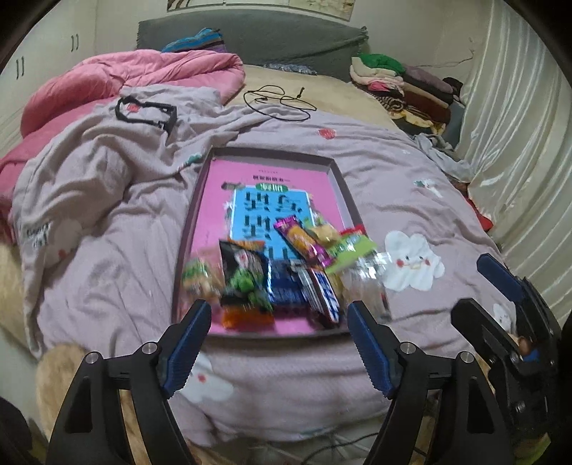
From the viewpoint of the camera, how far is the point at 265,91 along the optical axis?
30.71 inches

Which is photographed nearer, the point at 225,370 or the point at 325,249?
the point at 225,370

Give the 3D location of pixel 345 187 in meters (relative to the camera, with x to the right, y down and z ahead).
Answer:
(0.104, -0.091, 0.338)

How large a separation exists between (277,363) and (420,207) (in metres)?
0.365

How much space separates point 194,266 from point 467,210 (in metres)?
0.642

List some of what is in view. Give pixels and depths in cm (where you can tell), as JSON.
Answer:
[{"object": "blue bar", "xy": [286, 286], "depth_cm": 21.0}, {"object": "pink duvet", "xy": [136, 79]}, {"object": "black cable", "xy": [282, 102]}, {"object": "shallow box tray", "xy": [341, 186], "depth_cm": 34.9}]

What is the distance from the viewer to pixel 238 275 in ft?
0.579

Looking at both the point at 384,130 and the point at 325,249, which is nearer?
the point at 325,249

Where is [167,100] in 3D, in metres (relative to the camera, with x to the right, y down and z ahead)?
(-0.282, -0.355, 0.405)

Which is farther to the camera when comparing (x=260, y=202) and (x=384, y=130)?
(x=384, y=130)

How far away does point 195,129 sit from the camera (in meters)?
0.415

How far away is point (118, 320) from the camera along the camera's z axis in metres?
0.185

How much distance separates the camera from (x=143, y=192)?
291 millimetres

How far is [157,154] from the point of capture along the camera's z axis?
32.6 centimetres

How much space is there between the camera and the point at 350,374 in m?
0.201

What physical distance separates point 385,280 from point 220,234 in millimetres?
230

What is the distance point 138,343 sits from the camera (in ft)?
0.604

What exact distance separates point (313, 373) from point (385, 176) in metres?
0.421
